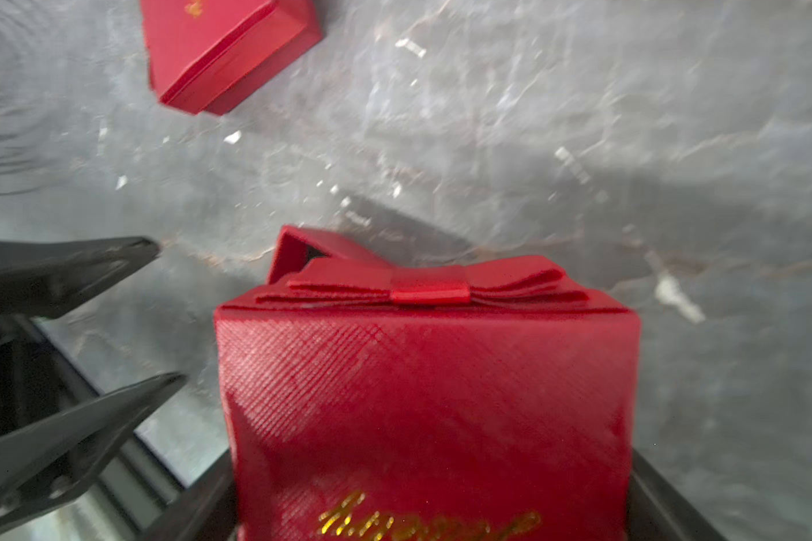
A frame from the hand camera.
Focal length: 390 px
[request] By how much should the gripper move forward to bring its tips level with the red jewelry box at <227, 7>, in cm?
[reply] 12.9 cm.
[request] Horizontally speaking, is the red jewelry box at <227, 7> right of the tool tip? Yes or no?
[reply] No.
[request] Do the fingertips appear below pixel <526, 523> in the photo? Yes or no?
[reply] No.
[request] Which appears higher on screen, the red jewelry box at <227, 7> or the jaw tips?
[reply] The red jewelry box at <227, 7>.
